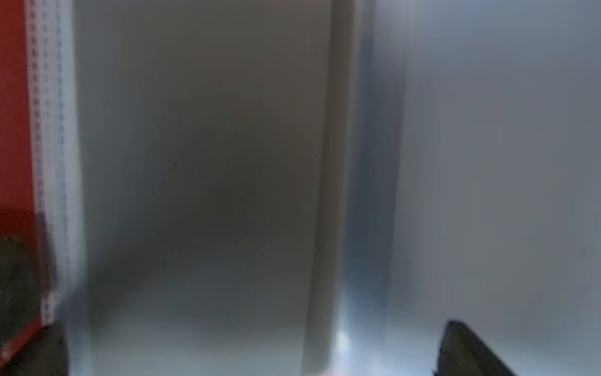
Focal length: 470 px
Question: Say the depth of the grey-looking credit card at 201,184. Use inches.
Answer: 3.9in

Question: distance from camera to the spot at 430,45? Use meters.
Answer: 0.101m

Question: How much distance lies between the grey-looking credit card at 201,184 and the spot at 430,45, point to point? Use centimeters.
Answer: 5.6cm

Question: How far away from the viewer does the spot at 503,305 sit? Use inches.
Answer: 4.8in

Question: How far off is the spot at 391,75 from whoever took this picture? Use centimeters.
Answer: 10.4cm

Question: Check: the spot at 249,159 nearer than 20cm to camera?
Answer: yes

